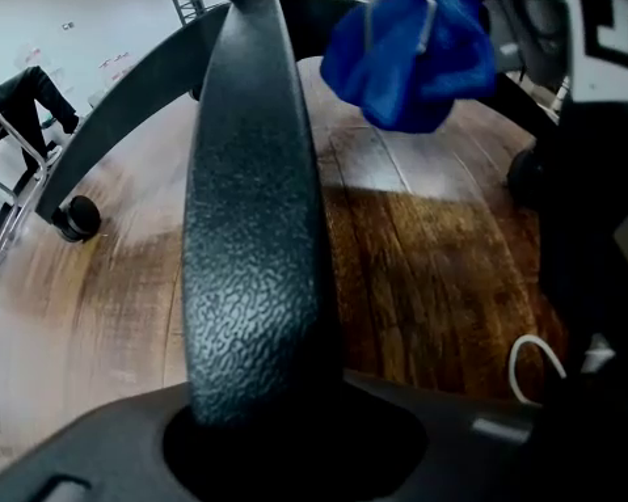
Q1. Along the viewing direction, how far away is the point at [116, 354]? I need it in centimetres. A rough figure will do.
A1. Maybe 12 centimetres.

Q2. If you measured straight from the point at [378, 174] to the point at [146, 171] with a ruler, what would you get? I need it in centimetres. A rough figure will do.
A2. The distance is about 34 centimetres.

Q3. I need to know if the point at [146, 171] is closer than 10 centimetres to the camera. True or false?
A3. False.

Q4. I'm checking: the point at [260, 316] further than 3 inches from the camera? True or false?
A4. False.

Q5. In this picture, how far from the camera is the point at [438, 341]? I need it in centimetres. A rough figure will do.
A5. I'd say 13 centimetres.

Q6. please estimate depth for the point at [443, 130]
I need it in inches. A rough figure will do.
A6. It's 10 inches away.

